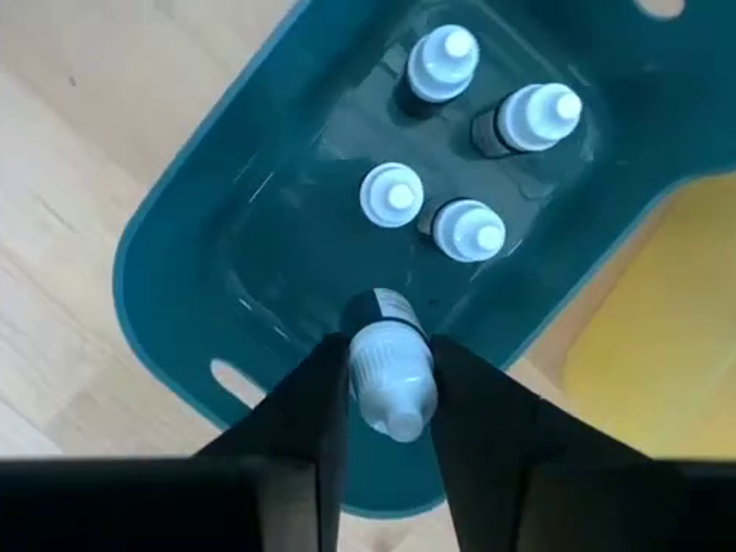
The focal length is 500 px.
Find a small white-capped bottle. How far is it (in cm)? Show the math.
Position in the image: (463, 227)
Opposite edges: (443, 252), (486, 206)
Apparent size = √((486 − 443)² + (252 − 206)²) = 63 px
True size ≈ 1.7 cm
Distance = focal length × true size / apparent size = 500 × 1.7 / 63 = 13.5 cm
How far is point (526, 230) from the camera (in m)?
0.171
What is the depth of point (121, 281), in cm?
11.3
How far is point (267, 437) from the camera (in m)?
0.063
